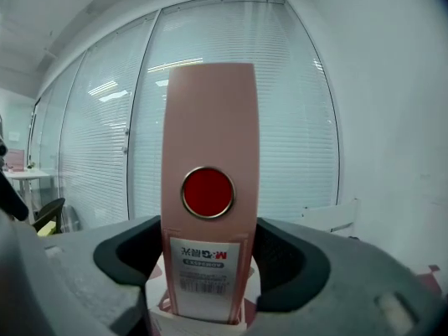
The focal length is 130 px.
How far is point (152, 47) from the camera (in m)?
0.69
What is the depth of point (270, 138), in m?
0.52
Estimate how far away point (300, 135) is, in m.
0.49
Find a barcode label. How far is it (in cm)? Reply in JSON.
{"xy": [206, 266], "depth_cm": 6.4}
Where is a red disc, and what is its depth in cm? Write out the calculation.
Location: (208, 193)
Edge pixels: (181, 193), (234, 193)
Apparent size = 234 - 181 = 53 px
Real size ~ 2.8 cm
Depth = focal length * real size / apparent size = 130 * 2.8 / 53 = 6.9 cm
